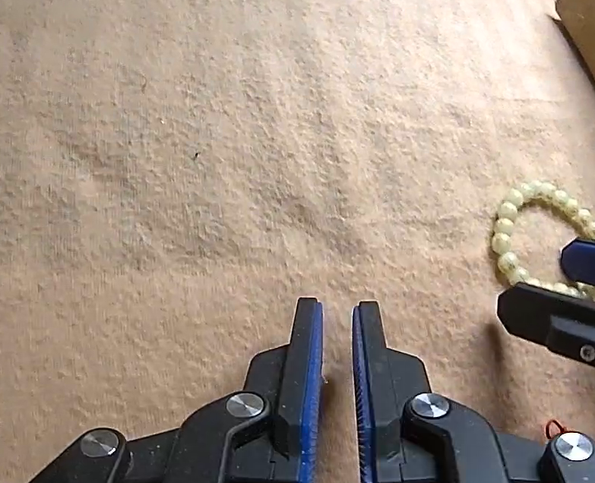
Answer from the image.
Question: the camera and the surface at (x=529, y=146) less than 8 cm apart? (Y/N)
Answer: N

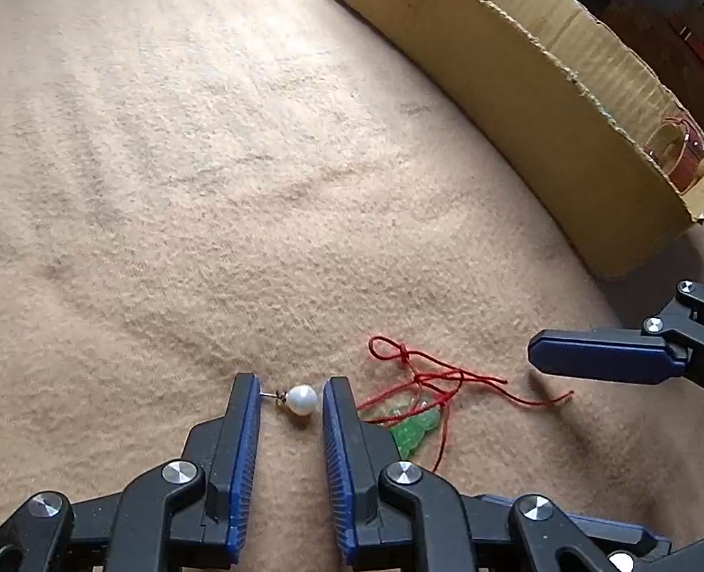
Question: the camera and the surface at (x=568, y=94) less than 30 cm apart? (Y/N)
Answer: Y

